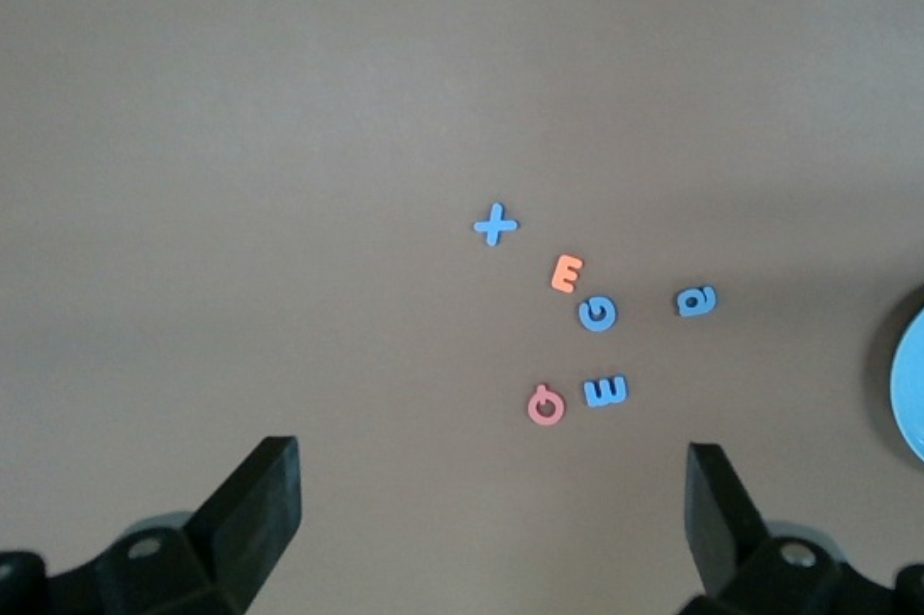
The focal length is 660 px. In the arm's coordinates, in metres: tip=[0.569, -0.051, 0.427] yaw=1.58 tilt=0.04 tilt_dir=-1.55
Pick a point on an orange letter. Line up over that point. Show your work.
Orange letter: pixel (566, 274)
Where the gripper would land: (543, 252)
Offset right in the image ≈ 0.021 m
Offset up in the image ≈ -0.019 m
Image right, in the arm's axes = (cos(yaw), sin(yaw)) = (cos(1.58), sin(1.58)) = (-0.009, 1.000)
Image up, in the arm's axes = (-sin(yaw), cos(yaw)) = (-1.000, -0.009)
Move = offset right × image right + offset up × image up = 0.021 × (-0.009, 1.000) + (-0.019) × (-1.000, -0.009) = (0.019, 0.021) m
Goal = tip + move = (0.569, -0.051) + (0.019, 0.021) = (0.588, -0.030) m
Distance to move = √(0.019² + 0.021²) = 0.028 m
Lined up before the move (within 0.02 m)? 0.028 ≥ 0.02, so no
